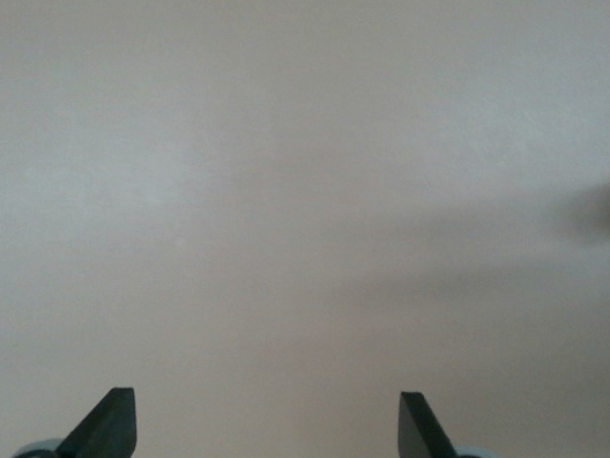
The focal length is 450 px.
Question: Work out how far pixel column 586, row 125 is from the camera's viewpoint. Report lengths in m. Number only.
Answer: 0.618

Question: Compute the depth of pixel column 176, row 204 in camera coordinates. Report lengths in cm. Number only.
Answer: 59.0

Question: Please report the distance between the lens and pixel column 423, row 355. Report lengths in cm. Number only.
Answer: 62.7

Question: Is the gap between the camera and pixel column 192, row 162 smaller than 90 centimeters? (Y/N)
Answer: Y

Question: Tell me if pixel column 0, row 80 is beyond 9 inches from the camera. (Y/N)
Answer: Y

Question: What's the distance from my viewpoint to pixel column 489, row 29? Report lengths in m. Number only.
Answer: 0.600

